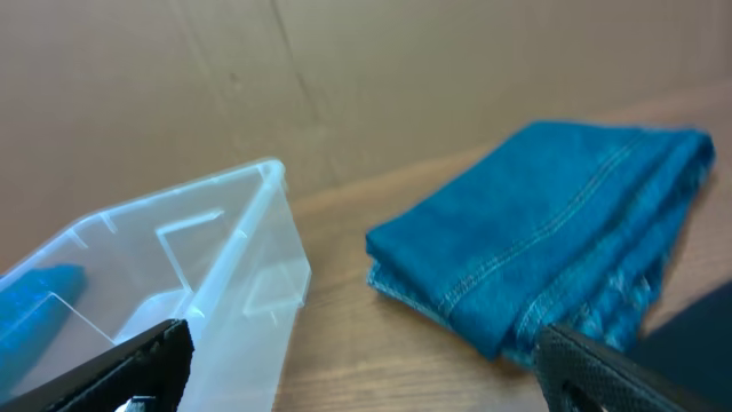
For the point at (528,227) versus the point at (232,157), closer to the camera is the point at (528,227).
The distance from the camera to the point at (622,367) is 2.6 in.
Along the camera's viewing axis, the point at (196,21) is 21.3 in out.
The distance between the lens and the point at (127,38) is 21.7 in.
